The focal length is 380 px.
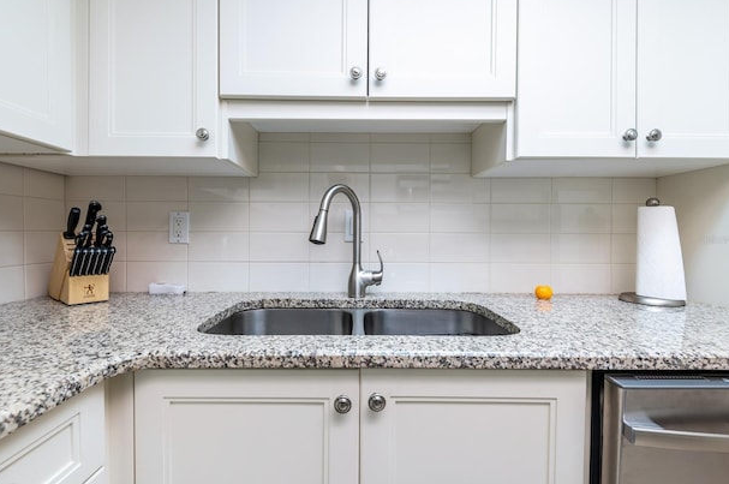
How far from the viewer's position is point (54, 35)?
95cm

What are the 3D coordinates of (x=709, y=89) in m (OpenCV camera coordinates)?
(0.98, -0.43, 1.09)

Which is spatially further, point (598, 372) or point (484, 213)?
point (484, 213)

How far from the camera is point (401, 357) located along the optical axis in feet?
2.45

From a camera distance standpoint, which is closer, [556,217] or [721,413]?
[721,413]

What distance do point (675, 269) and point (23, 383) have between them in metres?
1.63

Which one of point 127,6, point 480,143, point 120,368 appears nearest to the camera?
point 120,368

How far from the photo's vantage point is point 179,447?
30.2 inches

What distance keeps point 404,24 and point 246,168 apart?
2.15ft

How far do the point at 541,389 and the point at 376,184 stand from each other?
885 millimetres

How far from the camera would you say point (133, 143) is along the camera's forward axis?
1034 mm

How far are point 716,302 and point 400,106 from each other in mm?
1182

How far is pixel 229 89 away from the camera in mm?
1040

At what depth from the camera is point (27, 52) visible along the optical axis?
0.87 meters

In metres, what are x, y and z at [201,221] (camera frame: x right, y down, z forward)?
(-0.62, -0.08, 1.41)

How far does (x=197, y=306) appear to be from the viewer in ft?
3.81

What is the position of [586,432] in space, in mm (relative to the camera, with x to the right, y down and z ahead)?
(458, 393, 790)

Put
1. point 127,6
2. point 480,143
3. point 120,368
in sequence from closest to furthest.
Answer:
point 120,368 < point 127,6 < point 480,143

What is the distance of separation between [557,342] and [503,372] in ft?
0.50

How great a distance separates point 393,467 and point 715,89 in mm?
1329

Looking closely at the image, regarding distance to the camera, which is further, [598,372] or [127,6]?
[127,6]

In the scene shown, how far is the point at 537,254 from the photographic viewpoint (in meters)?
1.46

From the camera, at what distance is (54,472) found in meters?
0.61
